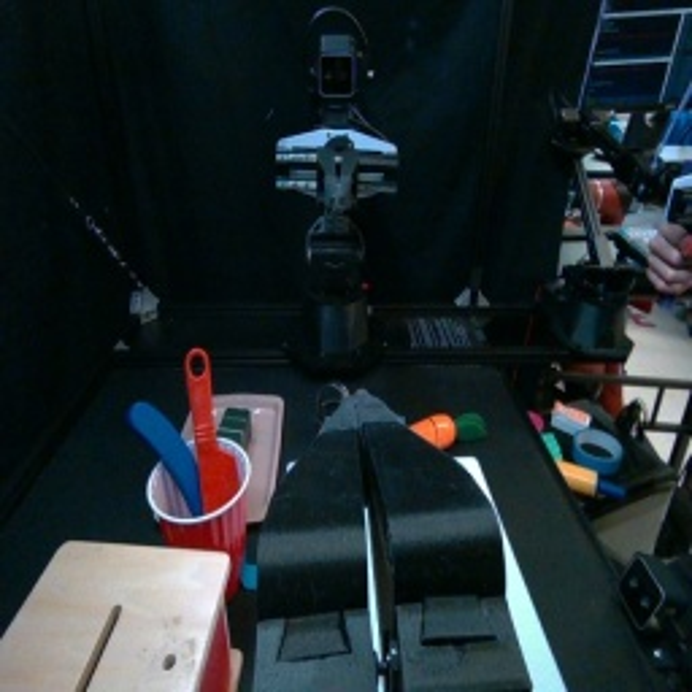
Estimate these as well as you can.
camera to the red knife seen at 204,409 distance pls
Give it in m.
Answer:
0.437 m
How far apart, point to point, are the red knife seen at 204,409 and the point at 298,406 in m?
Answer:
0.274 m
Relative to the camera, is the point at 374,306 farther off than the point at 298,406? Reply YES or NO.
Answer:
YES
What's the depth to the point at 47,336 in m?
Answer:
0.657 m
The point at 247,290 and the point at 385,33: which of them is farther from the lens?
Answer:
the point at 247,290
